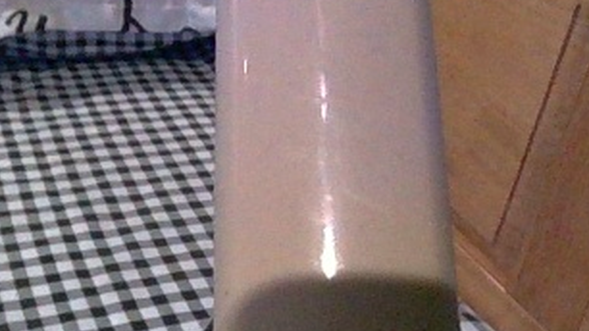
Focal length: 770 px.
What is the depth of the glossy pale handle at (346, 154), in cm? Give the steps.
Real size ≈ 2.3 cm
Endpoints: (217, 159), (444, 151)
Size in pixels = √((444 − 217)² + (159 − 151)²) = 227 px
Distance = focal length × real size ÷ size in pixels = 770 × 2.3 ÷ 227 = 7.8 cm
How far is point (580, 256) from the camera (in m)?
0.465
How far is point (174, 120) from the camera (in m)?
0.728
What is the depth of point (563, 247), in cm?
47.8
